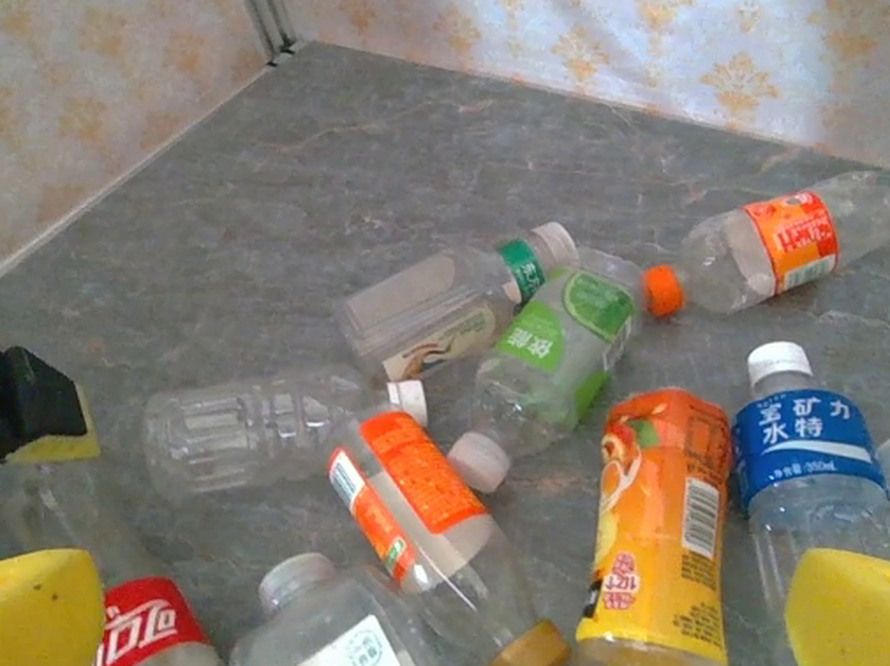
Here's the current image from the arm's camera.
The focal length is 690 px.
Which side of the frame, left or right, is free of the orange juice bottle seen at (x=649, y=665)? left
For someone behind the camera facing the same way, is the orange juice bottle seen at (x=649, y=665) on their left-hand side? no
If the arm drove the camera straight at either of the white-capped bottle seen at (x=437, y=312) or the orange juice bottle seen at (x=649, y=665) at the same speed, which would leave less time to stop before impact? the orange juice bottle
Moving straight at a fixed speed, which of the white-capped bottle seen at (x=437, y=312) or the orange juice bottle seen at (x=649, y=665) would take the camera more seconds to touch? the white-capped bottle
Imagine showing someone this image flipped left-to-right; which object would they see farther right, the blue-labelled bottle seen at (x=809, y=474) or the white-capped bottle seen at (x=437, y=312)? the white-capped bottle
Which way should the gripper drift, right or left, to bump into the blue-labelled bottle seen at (x=809, y=474)? right
